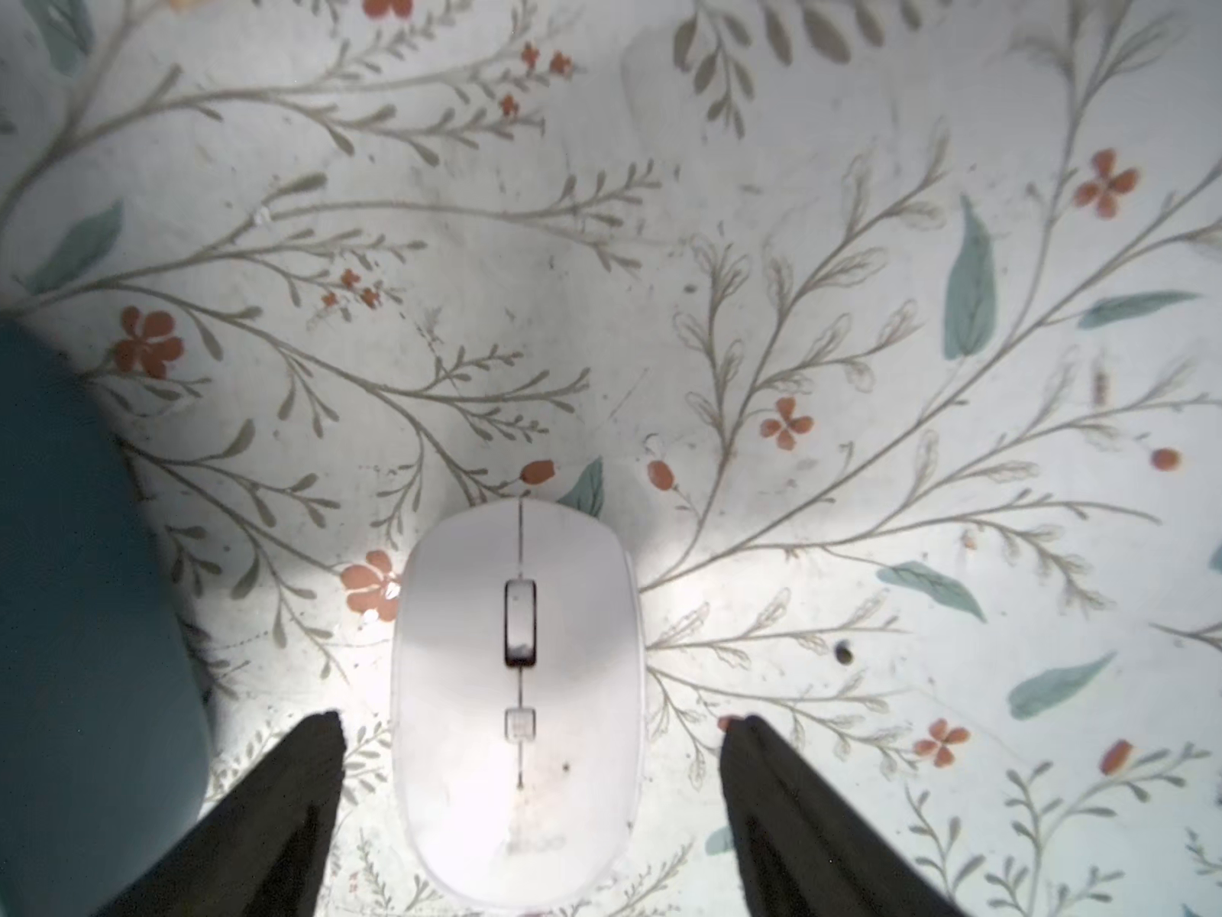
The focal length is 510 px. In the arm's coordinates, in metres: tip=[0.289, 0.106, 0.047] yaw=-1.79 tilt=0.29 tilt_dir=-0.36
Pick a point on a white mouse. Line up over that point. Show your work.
White mouse: pixel (518, 635)
Going straight down, the gripper lands at: (539, 687)
Gap right in the picture ≈ -0.005 m
Gap up in the picture ≈ 0.009 m
Picture right, in the arm's axes = (cos(yaw), sin(yaw)) = (cos(-1.79), sin(-1.79)) = (-0.217, -0.976)
Picture up, in the arm's axes = (-sin(yaw), cos(yaw)) = (0.976, -0.217)
Move = gap right × picture right + gap up × picture up = -0.005 × (-0.217, -0.976) + 0.009 × (0.976, -0.217) = (0.010, 0.003) m
Target = tip + move = (0.289, 0.106) + (0.010, 0.003) = (0.299, 0.109) m
Distance to move = √(0.010² + 0.003²) = 0.010 m
Lined up before moving (within 0.02 m)? 0.010 < 0.02, so yes
